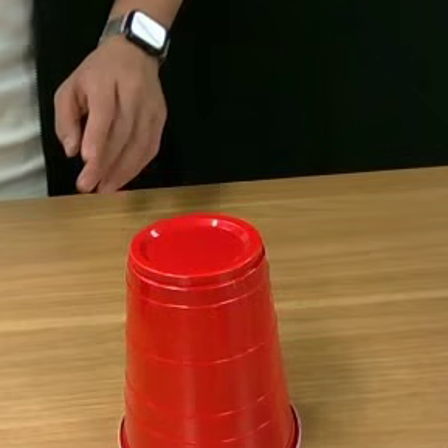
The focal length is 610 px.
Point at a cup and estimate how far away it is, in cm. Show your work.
Position in the image: (210, 434)
Edges: (127, 358), (281, 358)
Size in pixels = 281 - 127 = 154 px
True size ≈ 6.9 cm
Distance = focal length · true size / size in pixels = 610 · 6.9 / 154 = 27.3 cm
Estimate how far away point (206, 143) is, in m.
0.845
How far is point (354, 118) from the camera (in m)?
0.843
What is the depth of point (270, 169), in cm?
87.2
